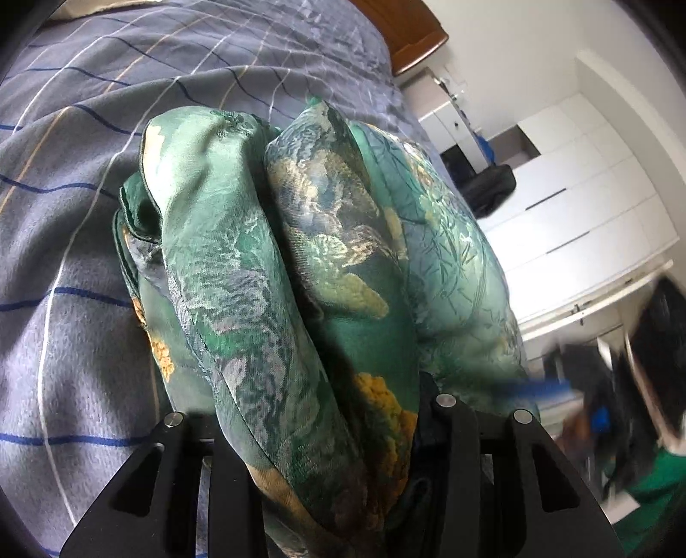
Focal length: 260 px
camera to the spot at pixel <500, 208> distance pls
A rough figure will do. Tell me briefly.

It's roughly 2.1 metres from the lens.

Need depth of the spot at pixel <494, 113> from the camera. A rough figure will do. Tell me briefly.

Roughly 1.8 metres.

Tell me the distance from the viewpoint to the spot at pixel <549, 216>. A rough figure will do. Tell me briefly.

Estimated at 1.8 metres.

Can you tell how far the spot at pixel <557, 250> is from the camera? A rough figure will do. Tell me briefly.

About 1.7 metres from the camera.

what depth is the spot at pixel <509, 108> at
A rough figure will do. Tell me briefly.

I'd estimate 1.8 metres.

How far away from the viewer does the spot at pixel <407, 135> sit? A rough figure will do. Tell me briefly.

About 0.7 metres.

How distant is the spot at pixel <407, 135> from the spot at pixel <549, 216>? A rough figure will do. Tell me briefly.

About 2.0 metres, straight-line.

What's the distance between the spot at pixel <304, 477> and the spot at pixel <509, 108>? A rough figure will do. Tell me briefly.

Around 2.9 metres.

